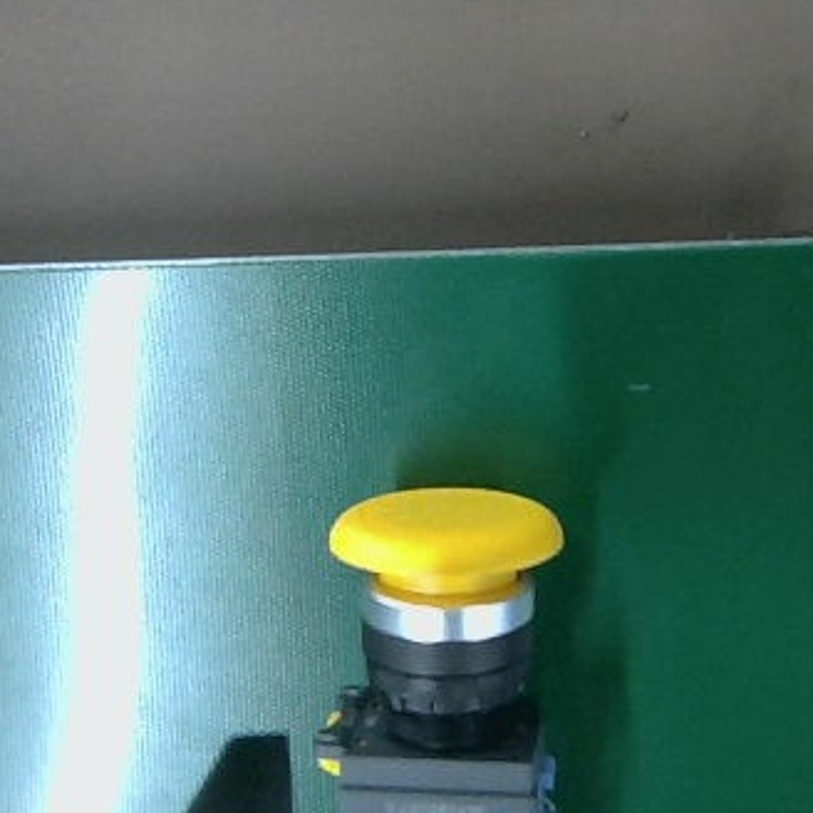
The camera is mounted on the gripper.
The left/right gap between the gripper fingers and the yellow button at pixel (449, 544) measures 0.029 meters to the left.
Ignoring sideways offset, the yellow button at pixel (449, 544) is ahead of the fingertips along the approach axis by 0.035 meters.
